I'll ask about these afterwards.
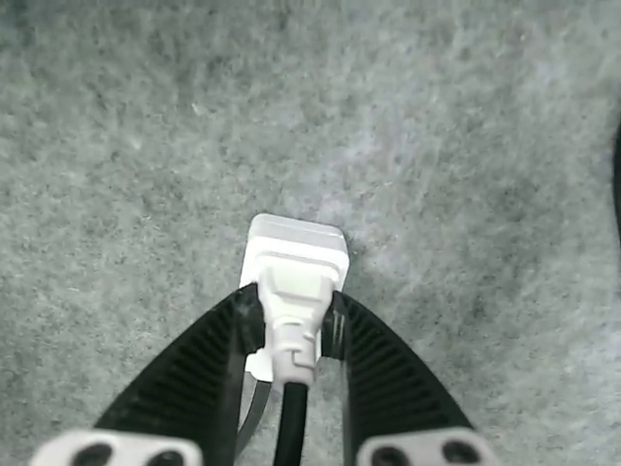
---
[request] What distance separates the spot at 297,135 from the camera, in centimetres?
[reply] about 13.0 cm
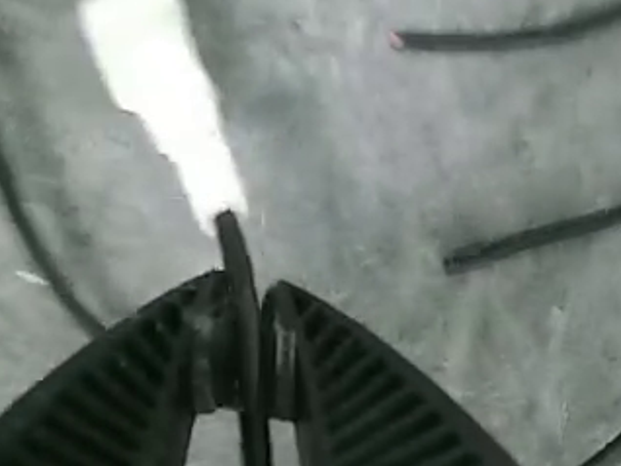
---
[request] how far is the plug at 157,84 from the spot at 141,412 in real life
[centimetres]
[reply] about 6.7 cm
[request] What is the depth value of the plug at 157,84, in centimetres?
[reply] about 15.2 cm
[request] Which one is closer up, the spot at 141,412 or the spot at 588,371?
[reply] the spot at 141,412
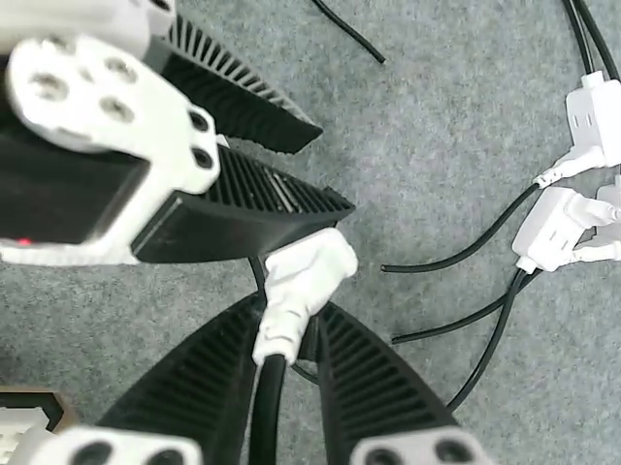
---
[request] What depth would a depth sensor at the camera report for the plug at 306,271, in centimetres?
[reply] about 12.3 cm
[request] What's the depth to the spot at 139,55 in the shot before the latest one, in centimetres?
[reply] about 15.0 cm
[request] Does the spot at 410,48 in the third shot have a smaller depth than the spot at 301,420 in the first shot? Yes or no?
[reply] no
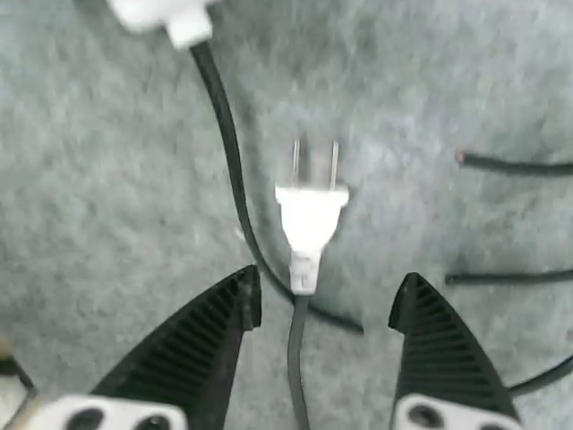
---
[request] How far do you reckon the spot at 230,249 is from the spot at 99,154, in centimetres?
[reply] about 5.6 cm
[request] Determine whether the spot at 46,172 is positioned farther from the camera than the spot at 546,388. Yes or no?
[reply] no
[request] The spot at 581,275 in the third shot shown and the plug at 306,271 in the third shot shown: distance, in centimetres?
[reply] about 28.6 cm
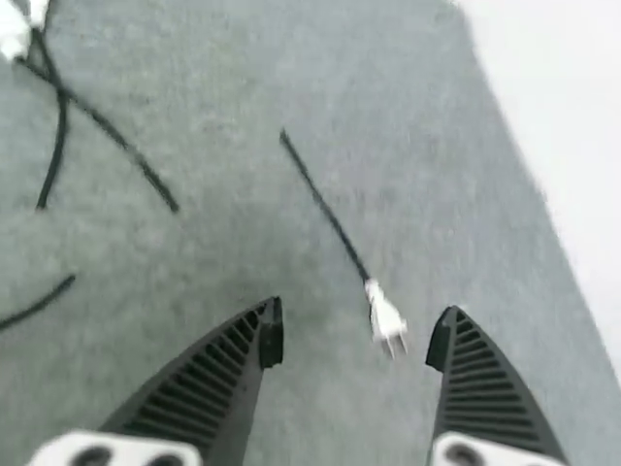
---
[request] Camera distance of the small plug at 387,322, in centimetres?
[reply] about 31.7 cm
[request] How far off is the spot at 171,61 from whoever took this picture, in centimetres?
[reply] about 30.1 cm
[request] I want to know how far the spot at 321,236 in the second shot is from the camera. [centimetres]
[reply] about 18.0 cm
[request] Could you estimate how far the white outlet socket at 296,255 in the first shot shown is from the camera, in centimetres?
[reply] about 13.0 cm
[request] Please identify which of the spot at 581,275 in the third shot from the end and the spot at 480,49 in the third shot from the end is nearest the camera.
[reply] the spot at 480,49 in the third shot from the end
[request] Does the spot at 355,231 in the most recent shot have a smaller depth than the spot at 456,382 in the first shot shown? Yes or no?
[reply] no
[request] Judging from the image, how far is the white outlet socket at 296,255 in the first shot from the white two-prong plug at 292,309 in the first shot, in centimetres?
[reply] about 1.7 cm
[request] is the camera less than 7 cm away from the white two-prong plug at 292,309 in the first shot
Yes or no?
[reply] no
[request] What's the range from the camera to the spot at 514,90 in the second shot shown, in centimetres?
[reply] about 18.1 cm
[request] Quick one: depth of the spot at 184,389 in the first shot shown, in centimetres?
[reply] about 9.1 cm
